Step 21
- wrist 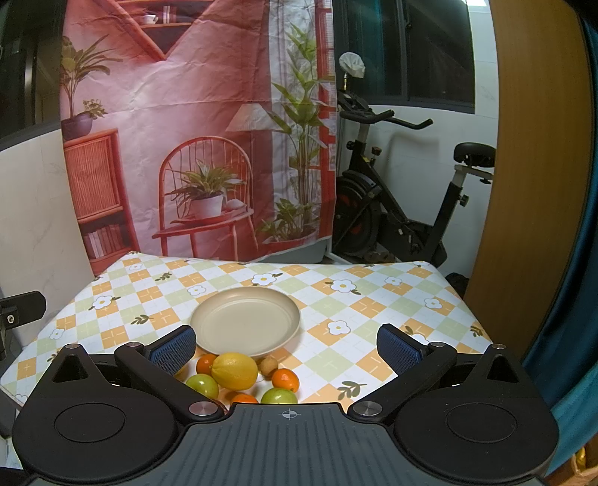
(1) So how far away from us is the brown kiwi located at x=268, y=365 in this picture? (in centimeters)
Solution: About 38.5 cm.
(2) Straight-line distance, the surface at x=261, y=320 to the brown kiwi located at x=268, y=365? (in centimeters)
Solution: About 12.5 cm.
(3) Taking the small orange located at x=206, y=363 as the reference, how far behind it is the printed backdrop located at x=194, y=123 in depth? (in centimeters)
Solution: About 55.9 cm.
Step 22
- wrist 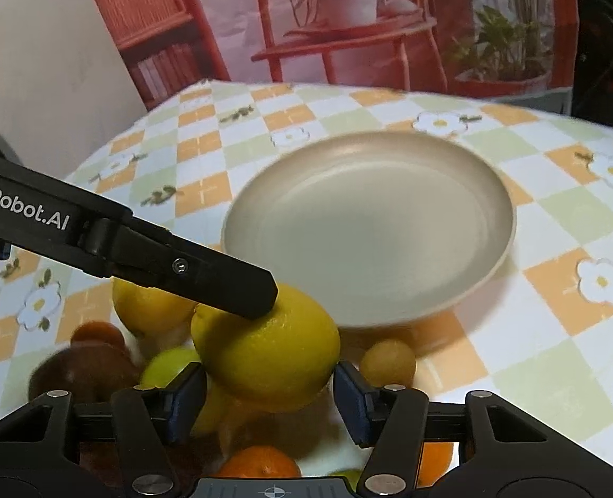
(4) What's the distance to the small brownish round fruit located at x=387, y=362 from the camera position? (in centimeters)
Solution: About 17.6 cm.
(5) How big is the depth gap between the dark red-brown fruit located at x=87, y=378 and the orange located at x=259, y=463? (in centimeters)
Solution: About 2.2 cm.
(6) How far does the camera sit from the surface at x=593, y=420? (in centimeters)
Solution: About 14.3 cm.
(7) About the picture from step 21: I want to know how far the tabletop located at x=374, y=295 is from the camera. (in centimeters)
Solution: About 56.8 cm.
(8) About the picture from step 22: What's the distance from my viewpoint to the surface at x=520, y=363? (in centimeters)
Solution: About 17.9 cm.
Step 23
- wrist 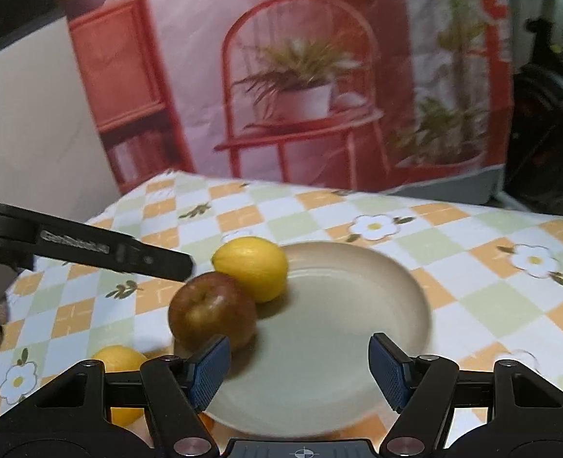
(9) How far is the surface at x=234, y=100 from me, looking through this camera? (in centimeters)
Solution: About 85.8 cm.
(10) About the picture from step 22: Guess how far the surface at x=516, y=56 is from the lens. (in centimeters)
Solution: About 90.5 cm.
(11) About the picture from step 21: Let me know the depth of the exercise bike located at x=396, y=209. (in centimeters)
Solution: About 128.2 cm.
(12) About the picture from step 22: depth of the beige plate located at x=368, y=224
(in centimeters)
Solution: About 27.5 cm.
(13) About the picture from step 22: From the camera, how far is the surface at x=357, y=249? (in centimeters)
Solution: About 26.0 cm.
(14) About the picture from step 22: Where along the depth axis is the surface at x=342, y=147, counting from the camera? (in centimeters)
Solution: About 32.6 cm.
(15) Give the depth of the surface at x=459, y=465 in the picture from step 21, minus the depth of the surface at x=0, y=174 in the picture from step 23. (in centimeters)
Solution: -98.7 cm.
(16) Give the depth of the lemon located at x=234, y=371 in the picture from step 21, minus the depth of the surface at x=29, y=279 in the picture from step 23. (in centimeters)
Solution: -9.7 cm.
